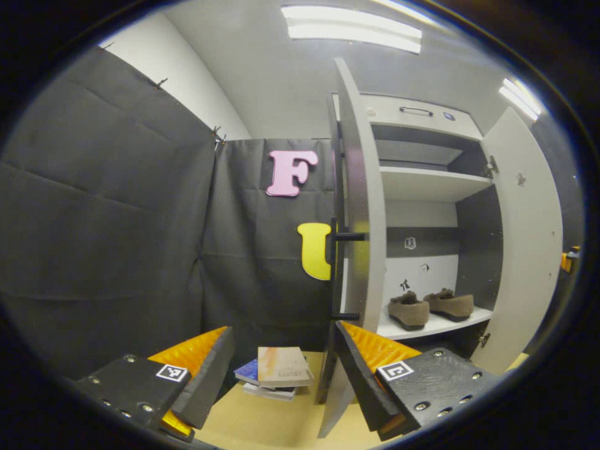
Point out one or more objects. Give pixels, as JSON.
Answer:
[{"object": "worktop", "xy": [265, 425]}]

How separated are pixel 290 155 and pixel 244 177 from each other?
365mm

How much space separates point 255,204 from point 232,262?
42.5 cm

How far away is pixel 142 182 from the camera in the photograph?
0.695 meters

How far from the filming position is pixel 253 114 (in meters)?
2.727

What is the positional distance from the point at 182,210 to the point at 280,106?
254.7 cm

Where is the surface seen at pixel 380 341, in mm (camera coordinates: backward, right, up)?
(-104, 56, -86)

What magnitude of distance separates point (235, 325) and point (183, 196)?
0.913 metres

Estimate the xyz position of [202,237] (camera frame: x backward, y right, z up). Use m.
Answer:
(-1.121, -0.597, -0.084)

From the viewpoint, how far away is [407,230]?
0.678 meters

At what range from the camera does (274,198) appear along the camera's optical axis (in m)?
1.212

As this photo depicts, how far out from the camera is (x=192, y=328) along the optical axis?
34.55 inches

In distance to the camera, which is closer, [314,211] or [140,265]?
[140,265]

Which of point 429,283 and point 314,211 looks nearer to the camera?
point 429,283

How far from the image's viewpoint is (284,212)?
1.192m

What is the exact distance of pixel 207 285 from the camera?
1.052m

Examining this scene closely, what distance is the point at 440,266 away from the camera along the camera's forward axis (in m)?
0.620

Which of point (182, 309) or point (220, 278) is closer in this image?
point (182, 309)
